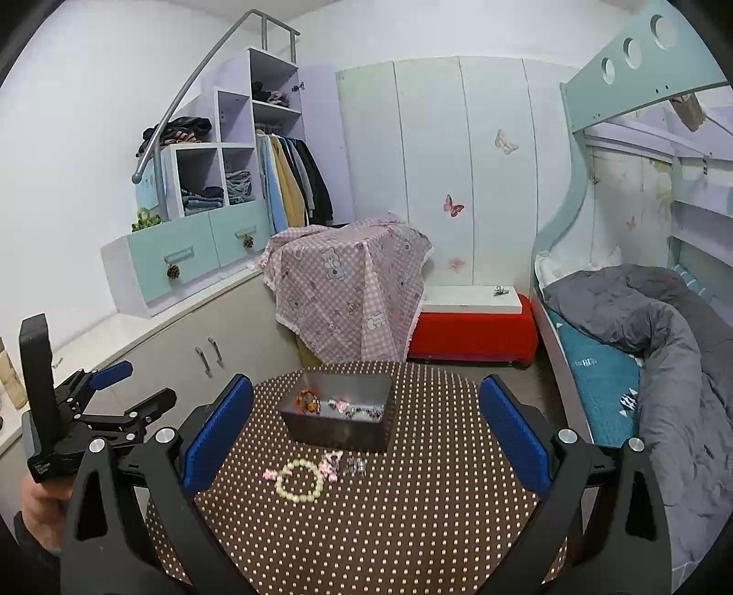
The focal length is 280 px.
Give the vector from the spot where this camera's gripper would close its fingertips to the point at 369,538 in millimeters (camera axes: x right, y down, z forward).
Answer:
(4, 220, 93)

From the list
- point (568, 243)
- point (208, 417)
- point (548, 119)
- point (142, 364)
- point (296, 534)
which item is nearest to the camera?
point (208, 417)

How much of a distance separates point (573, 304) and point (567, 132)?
1005mm

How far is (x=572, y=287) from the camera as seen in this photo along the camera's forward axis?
1125 mm

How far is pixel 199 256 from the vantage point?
93.7cm

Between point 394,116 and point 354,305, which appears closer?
point 354,305

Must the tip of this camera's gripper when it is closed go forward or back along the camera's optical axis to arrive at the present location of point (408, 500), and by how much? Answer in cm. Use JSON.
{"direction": "forward", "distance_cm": 13.5}

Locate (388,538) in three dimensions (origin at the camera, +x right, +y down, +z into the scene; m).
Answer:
(0.025, 0.255, 0.219)

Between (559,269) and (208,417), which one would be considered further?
(559,269)

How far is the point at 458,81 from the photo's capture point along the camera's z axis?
47.64 inches

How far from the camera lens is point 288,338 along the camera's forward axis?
4.370 feet

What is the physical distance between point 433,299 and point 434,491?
1346 mm

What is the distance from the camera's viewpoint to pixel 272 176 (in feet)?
4.06

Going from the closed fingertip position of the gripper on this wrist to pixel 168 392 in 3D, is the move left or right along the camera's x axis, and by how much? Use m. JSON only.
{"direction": "left", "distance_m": 0.166}

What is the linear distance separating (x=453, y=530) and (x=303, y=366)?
1.30m

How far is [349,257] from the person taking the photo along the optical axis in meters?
1.07

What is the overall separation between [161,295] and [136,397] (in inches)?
14.30

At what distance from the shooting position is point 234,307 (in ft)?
3.31

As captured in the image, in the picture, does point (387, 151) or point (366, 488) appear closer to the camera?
point (366, 488)

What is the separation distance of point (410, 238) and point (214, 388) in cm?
113.9

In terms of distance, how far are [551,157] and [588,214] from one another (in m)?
0.41

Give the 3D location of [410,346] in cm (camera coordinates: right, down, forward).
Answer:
(25.6, 27.2, 158.1)

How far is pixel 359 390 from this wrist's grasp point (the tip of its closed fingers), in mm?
305

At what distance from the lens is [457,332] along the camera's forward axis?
145.5 cm

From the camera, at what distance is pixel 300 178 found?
4.606ft

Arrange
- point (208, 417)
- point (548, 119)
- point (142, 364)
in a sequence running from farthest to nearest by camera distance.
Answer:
point (548, 119)
point (142, 364)
point (208, 417)

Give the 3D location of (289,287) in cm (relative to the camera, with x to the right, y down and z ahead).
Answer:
(-33.3, -5.1, 121.6)
